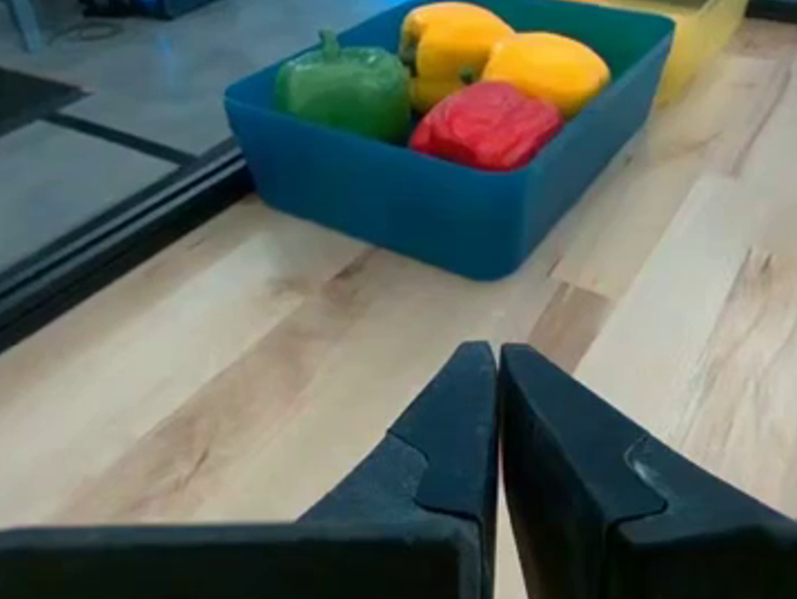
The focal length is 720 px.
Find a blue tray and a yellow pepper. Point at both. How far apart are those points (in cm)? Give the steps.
Blue tray: pixel (453, 214), depth ≈ 34.3 cm
Yellow pepper: pixel (546, 65), depth ≈ 41.6 cm
Difference in the image plane ≈ 10.6 cm
Depth difference = 41.6 − 34.3 = 7.3 cm
Distance = √(difference in the image plane² + depth difference²) = √(10.6² + 7.3²) = 12.9 cm
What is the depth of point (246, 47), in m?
3.045
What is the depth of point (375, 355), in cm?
32.3
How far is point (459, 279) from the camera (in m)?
0.366
